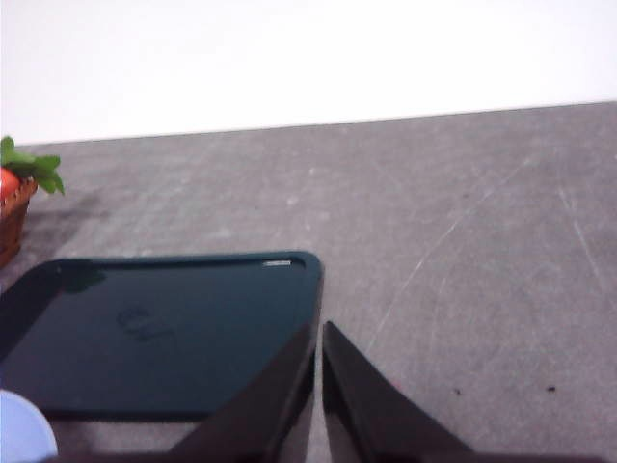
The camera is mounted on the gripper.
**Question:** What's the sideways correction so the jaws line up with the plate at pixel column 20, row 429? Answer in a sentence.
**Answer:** The horizontal offset in the image from the tool tip to the plate at pixel column 20, row 429 is 170 mm left.

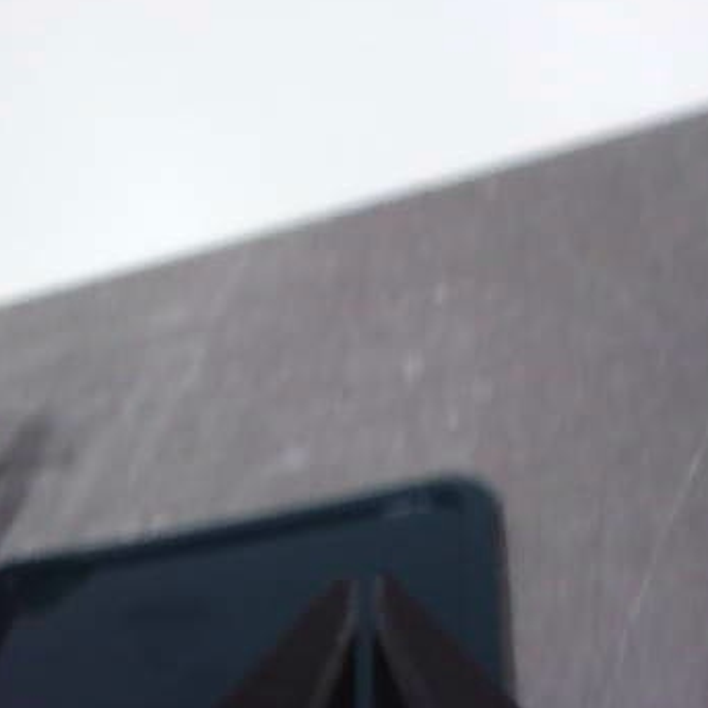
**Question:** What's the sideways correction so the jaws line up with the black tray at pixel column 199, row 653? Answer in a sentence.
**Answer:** The horizontal offset in the image from the tool tip to the black tray at pixel column 199, row 653 is 66 mm left.

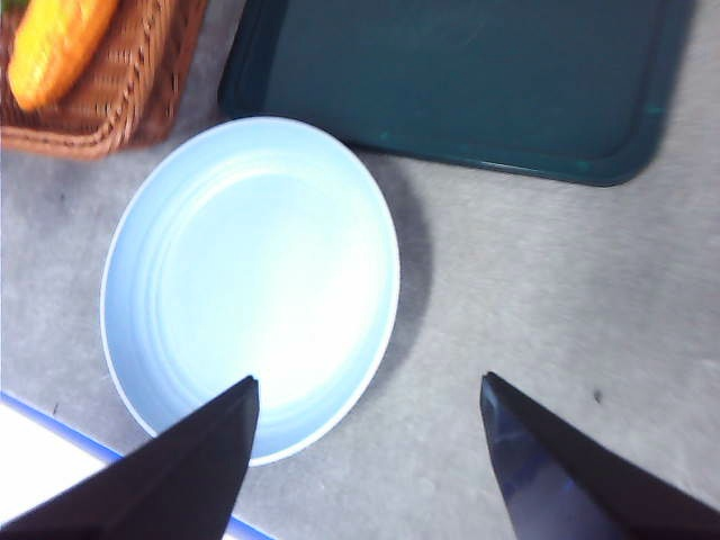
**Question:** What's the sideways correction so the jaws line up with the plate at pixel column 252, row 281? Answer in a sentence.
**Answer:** The horizontal offset in the image from the tool tip to the plate at pixel column 252, row 281 is 72 mm left.

